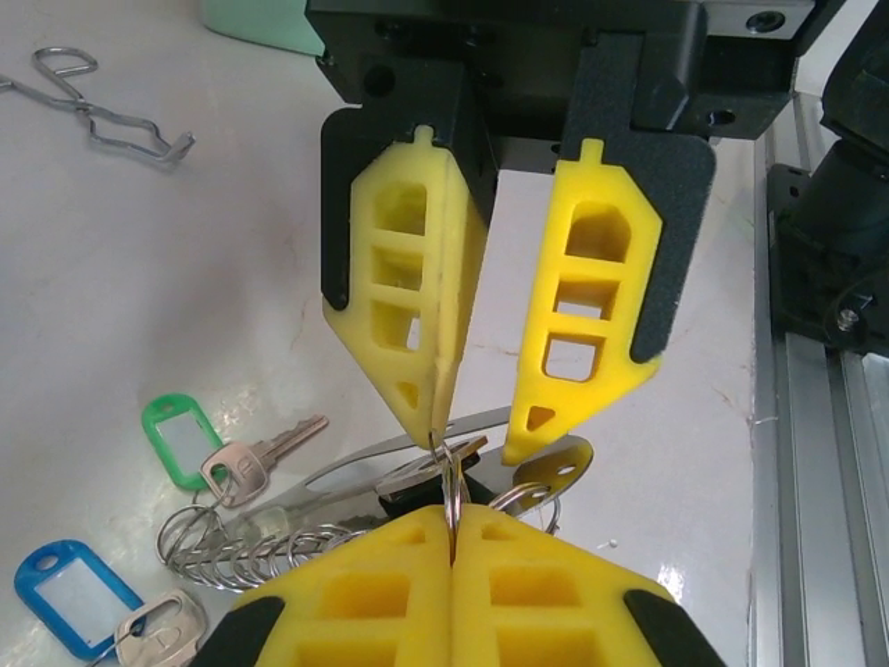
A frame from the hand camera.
If the gripper moves left in the camera's view, relative to the green tag at 177,427 is it heading away from it or toward it?
[A] away from it [B] toward it
-> [B] toward it
Reading the scene right to left like a line of text, which comes first, the key at 247,464 or the blue tag at 81,600?
[A] the blue tag [B] the key
-> [B] the key
Choose true or false: in the wrist camera view, the gripper is to the left of the green tag at 177,427.
[A] true [B] false
-> [B] false
Which side of the blue tag at 81,600 do I nudge, left or right, so it ends up farther from the middle of the image?
[A] left [B] right
-> [B] right
Which direction in the camera image, left or right, would you advise sending the gripper so it ends up nearer the key at 247,464?
[A] left [B] right
-> [A] left
